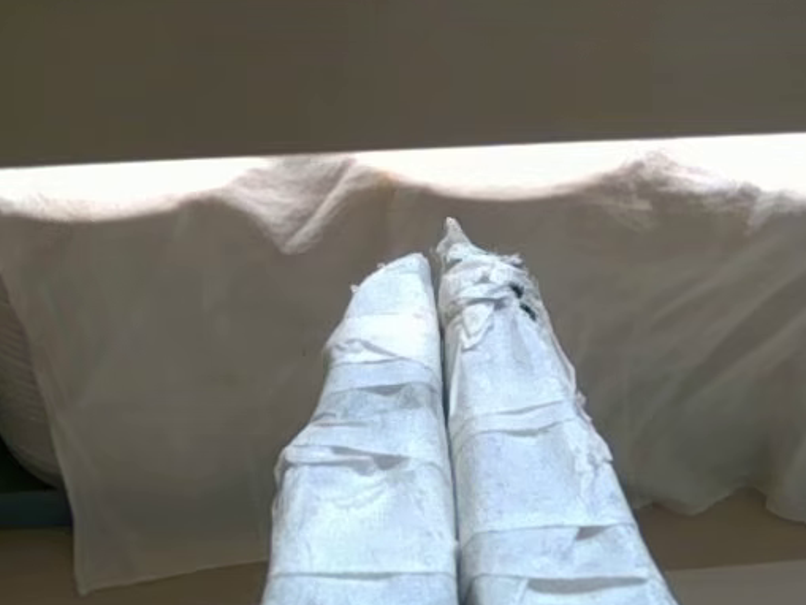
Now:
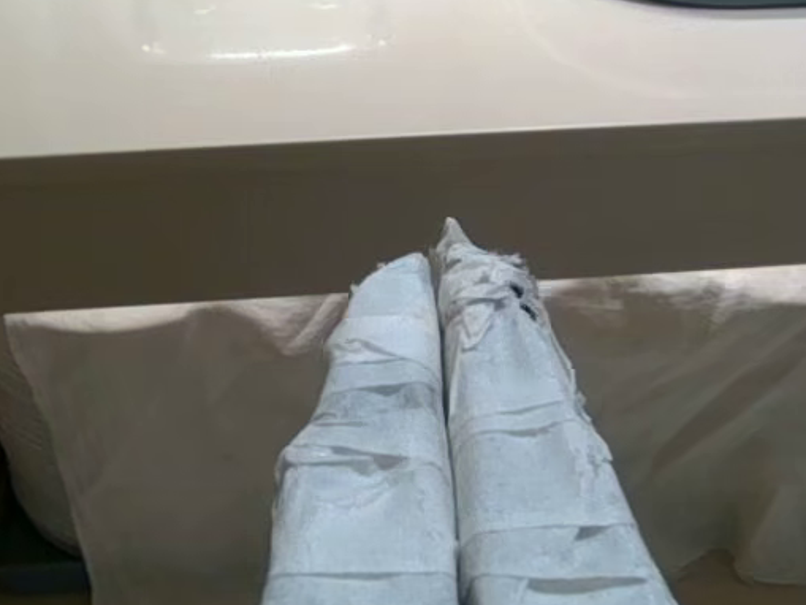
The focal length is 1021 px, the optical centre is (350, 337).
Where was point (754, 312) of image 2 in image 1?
[793, 216]
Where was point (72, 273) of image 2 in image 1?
[43, 117]
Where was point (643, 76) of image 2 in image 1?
out of view
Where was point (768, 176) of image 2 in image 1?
out of view
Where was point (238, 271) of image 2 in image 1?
[230, 120]
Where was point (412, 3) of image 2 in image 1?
out of view
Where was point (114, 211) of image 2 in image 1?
[90, 39]
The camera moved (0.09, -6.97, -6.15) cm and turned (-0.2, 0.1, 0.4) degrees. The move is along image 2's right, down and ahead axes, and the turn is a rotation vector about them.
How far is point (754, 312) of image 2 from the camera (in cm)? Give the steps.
In image 1: (793, 216)
Lens distortion: small
With the camera's turn undone = (793, 216) rotated by (0.2, -0.1, -0.4) degrees = (790, 209)
Disparity in y = 209 - 312 = -103 px
Pixels from centre = 209 - 337 = -128 px
Depth = (focal length · move down - pixels from centre · move ahead) / disparity = (1021 · (-6.97) - (-128) · (-6.15)) / (-103) = (-7116.37 - 787.2) / (-103) = -7903.57 / (-103) = 76.7 cm
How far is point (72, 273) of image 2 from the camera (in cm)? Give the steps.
In image 1: (43, 117)
Lens distortion: small
With the camera's turn undone = (43, 117) rotated by (0.2, -0.1, -0.4) degrees = (39, 115)
Disparity in y = 115 - 273 = -158 px
Pixels from centre = 115 - 337 = -222 px
Depth = (focal length · move down - pixels from centre · move ahead) / disparity = (1021 · (-6.97) - (-222) · (-6.15)) / (-158) = (-7116.37 - 1365.3) / (-158) = -8481.67 / (-158) = 53.7 cm
